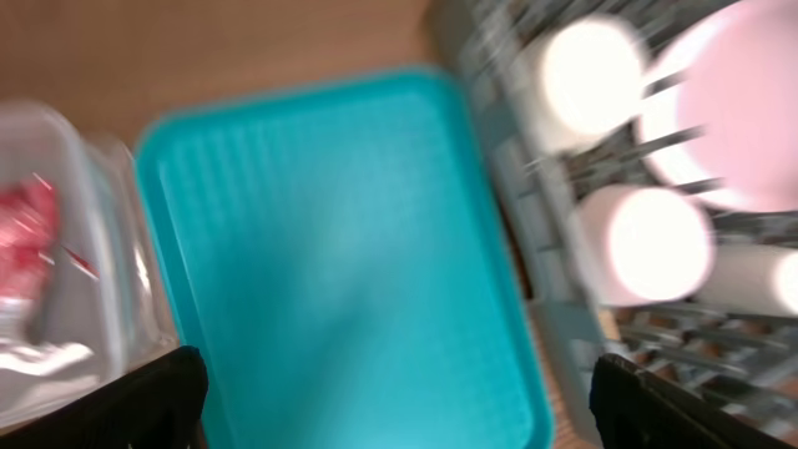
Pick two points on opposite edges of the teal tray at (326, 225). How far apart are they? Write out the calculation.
True size: about 30.2 cm
Opposite edges: (179, 329), (504, 242)
Size in the image = sqrt((504 - 179)^2 + (329 - 242)^2) = 336 px
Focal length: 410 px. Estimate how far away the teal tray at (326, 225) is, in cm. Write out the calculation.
Depth = focal length * true size / size in the image = 410 * 30.2 / 336 = 36.9 cm
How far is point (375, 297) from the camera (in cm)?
38.2
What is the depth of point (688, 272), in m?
0.351
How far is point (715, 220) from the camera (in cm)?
44.1
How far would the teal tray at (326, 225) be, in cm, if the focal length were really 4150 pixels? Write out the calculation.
Depth = focal length * true size / size in the image = 4150 * 30.2 / 336 = 373.0 cm
